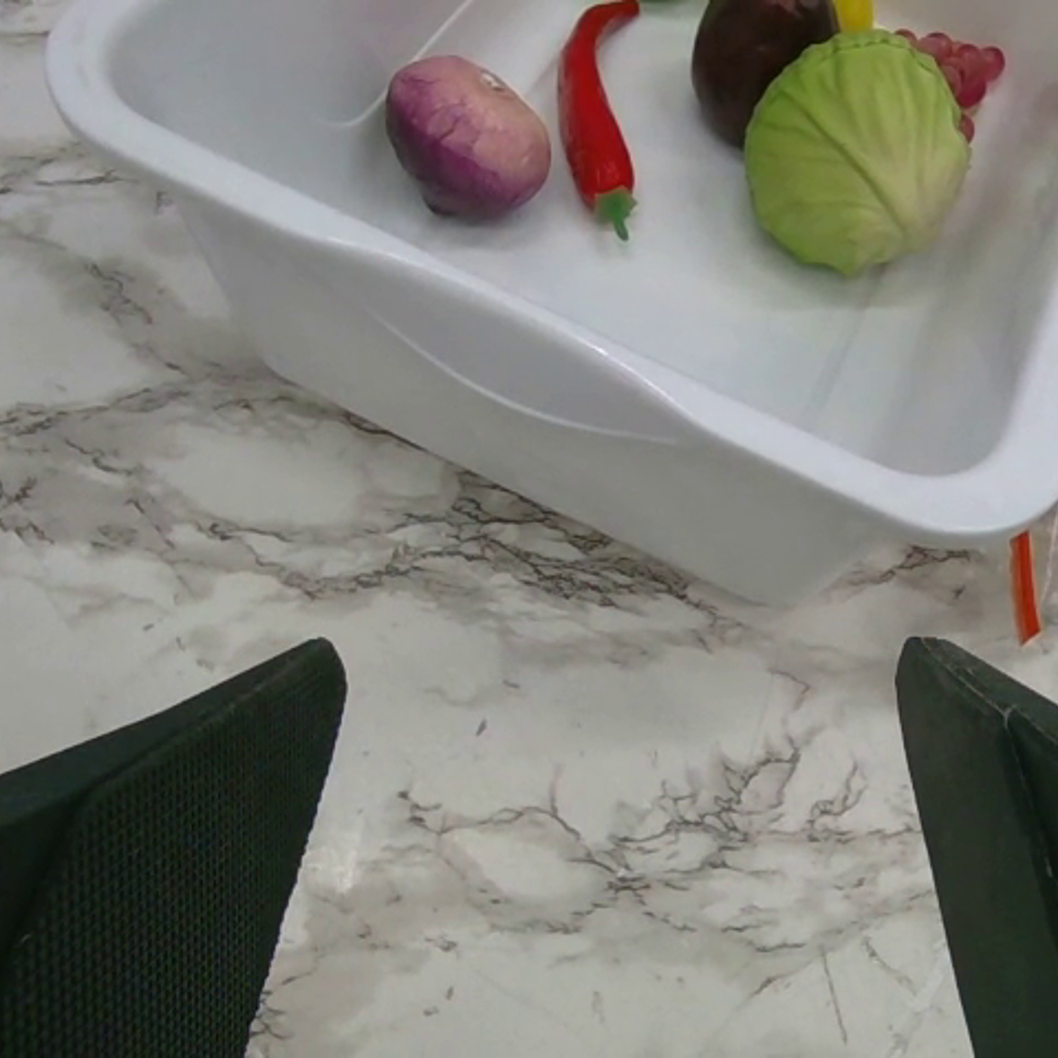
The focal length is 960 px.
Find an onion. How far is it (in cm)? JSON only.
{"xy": [466, 131], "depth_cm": 39.3}
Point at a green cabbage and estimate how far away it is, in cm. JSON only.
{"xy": [854, 126], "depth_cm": 39.5}
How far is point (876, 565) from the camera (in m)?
0.409
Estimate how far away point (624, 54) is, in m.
0.509
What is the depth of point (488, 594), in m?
0.375
